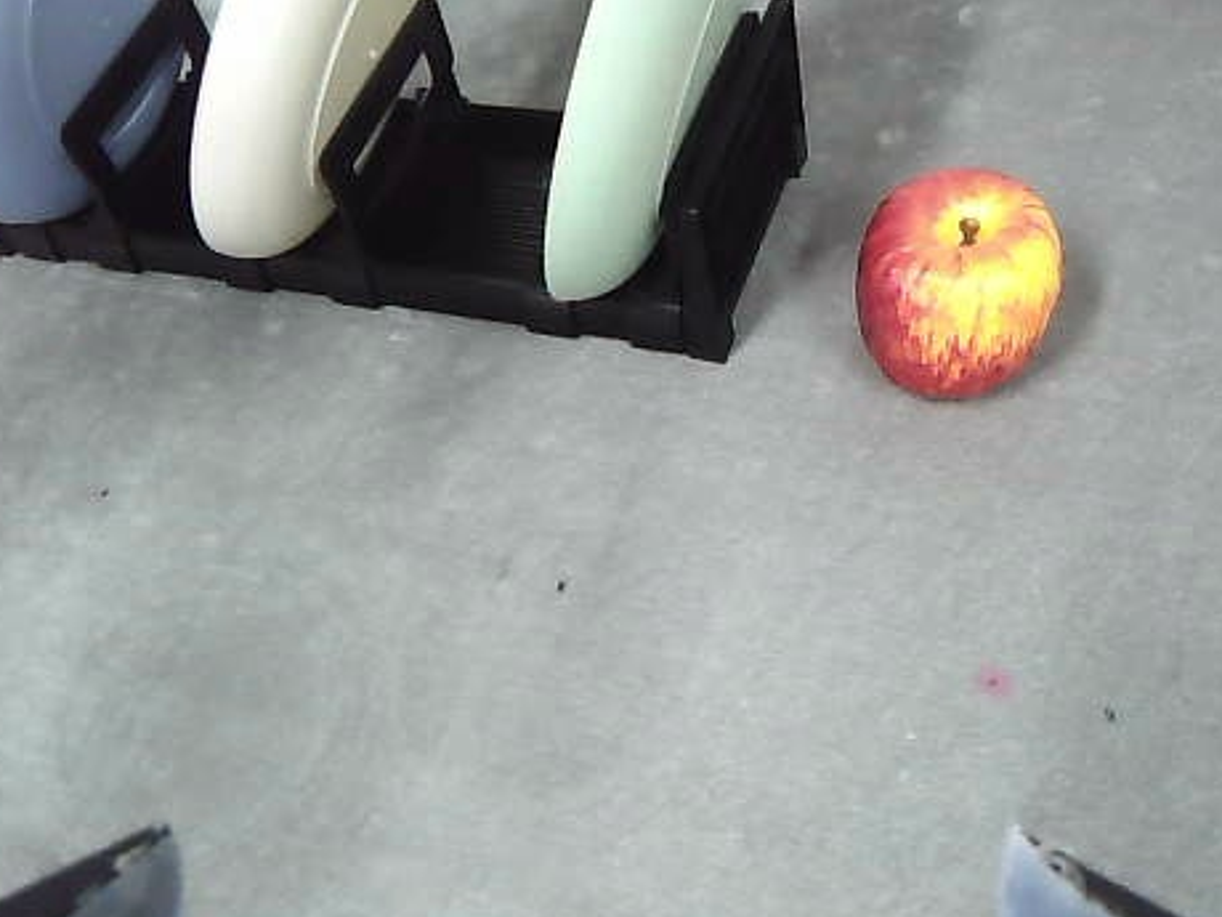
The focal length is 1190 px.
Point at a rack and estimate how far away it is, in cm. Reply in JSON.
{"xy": [466, 224], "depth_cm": 54.3}
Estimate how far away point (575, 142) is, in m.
0.367
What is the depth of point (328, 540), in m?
0.480
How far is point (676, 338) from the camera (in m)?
0.485
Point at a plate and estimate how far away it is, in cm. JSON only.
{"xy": [277, 112], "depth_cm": 42.0}
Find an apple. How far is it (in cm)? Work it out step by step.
Location: (962, 285)
Endpoints: (960, 168), (960, 397)
Size in the image = 397 - 168 = 229 px
Physical size ≈ 7.8 cm
Distance = focal length · physical size / size in the image = 1190 · 7.8 / 229 = 40.5 cm
